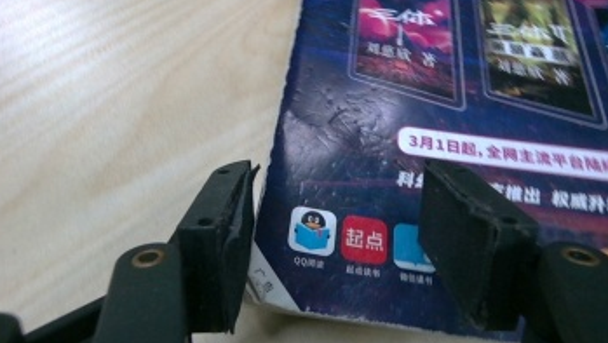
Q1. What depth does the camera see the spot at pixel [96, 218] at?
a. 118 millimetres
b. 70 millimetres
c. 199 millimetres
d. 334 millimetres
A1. a. 118 millimetres

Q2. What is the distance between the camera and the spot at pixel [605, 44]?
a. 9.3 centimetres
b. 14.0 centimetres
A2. b. 14.0 centimetres

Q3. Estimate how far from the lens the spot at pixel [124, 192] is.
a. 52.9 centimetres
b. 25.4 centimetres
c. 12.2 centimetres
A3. c. 12.2 centimetres

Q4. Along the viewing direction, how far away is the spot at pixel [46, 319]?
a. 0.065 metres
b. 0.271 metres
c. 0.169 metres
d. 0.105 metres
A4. d. 0.105 metres

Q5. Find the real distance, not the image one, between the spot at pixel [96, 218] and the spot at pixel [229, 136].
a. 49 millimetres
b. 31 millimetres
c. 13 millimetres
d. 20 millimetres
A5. a. 49 millimetres

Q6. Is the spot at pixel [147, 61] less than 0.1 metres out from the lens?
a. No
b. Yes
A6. a. No

